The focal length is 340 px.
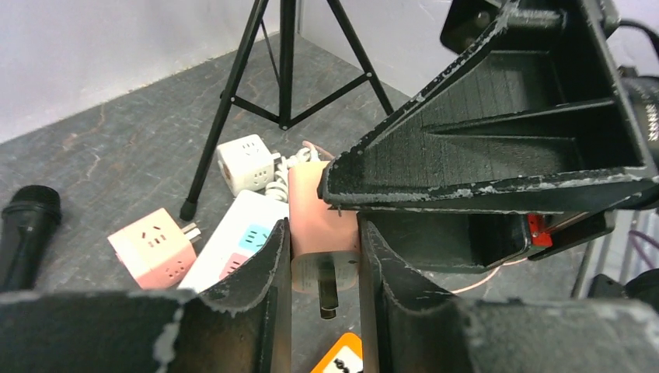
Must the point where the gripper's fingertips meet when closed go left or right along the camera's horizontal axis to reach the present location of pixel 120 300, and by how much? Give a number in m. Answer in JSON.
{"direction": "left", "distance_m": 0.020}

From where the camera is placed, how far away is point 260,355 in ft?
0.216

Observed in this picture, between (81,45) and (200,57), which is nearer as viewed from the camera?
(81,45)

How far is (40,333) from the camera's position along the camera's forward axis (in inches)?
1.25

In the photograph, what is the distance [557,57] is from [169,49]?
64.8cm

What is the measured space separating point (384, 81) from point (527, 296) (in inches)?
19.73

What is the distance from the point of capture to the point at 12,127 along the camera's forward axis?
0.474 meters

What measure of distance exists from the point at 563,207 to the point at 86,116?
622mm

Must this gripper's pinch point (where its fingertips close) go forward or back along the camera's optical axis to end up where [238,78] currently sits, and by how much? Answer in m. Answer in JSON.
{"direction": "forward", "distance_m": 0.222}

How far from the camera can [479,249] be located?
6.74 inches

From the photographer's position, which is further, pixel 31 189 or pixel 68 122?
pixel 68 122

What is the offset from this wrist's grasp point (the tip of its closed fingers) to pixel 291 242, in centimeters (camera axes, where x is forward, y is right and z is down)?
(-2.8, -1.4, 0.1)

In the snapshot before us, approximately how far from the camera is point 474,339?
37 mm

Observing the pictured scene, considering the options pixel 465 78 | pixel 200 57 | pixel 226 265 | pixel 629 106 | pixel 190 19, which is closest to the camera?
pixel 629 106

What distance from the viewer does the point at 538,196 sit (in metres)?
0.087

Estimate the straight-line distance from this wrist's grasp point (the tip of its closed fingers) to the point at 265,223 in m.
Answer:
0.262

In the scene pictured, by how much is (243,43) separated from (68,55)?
12.56 inches

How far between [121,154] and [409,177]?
0.499 metres

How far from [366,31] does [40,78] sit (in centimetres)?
55.7

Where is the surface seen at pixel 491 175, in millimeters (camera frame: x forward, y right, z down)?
(95, 44, -4)

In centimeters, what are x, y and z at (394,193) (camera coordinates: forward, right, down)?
(9.6, 1.7, 0.2)

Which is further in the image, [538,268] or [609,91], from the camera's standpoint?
[538,268]

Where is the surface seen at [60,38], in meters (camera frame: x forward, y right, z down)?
(0.467, -0.385, -0.209)

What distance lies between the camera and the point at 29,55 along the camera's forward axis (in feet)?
1.481

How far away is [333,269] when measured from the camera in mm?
134

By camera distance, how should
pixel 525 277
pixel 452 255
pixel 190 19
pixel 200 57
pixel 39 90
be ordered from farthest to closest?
pixel 200 57 → pixel 190 19 → pixel 39 90 → pixel 525 277 → pixel 452 255

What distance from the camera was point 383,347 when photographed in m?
0.077
